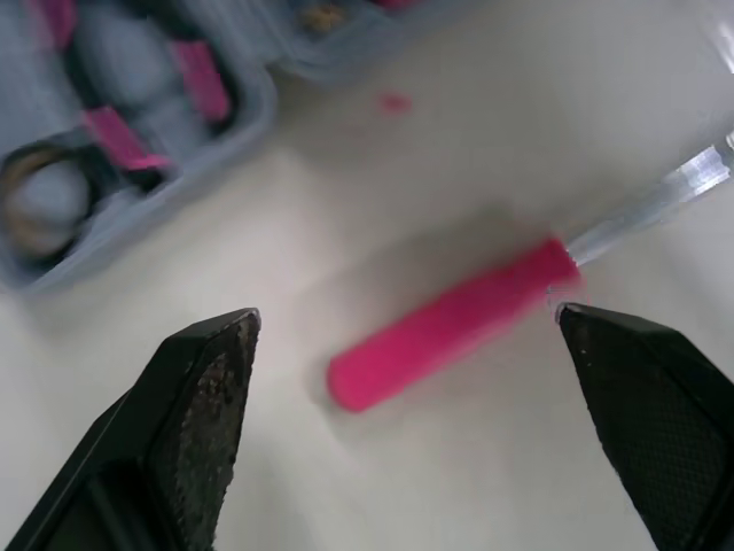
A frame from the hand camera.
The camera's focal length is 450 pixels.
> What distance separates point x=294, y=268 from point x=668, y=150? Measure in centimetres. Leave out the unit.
12.6
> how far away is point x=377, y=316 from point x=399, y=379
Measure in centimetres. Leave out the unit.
2.1
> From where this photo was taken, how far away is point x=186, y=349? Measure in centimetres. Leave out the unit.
7.0
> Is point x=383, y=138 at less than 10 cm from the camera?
No
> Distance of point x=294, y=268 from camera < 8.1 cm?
No
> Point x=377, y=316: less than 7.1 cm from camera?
No
